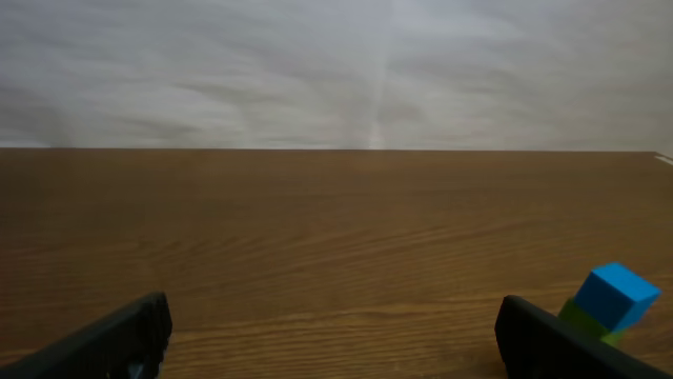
(1) Where along the depth axis is the blue cube at [615, 296], counting from the camera? Use cm. Round it.
Solution: 22
(2) How far is the blue cube at [615, 296] displaced sideways from the gripper fingers? Use cm. Round it. Positive means right.
Solution: +18
